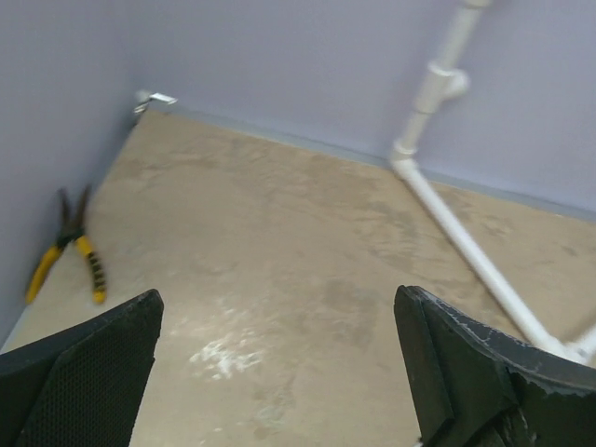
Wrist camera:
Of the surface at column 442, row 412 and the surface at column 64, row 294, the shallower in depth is the surface at column 442, row 412.
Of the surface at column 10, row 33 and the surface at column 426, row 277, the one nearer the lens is the surface at column 10, row 33.
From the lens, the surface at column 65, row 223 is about 20.1 in away.
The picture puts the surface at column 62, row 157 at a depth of 19.3 in.
